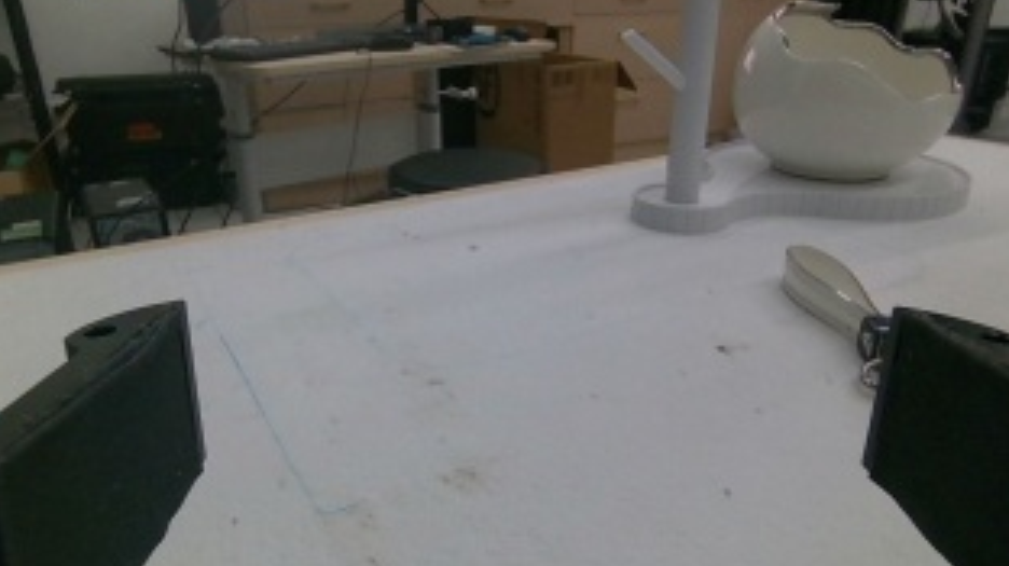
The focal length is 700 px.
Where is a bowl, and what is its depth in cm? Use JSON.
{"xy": [845, 95], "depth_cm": 41.2}
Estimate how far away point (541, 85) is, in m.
2.23
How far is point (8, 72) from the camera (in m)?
2.54
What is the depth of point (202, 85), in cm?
245.2
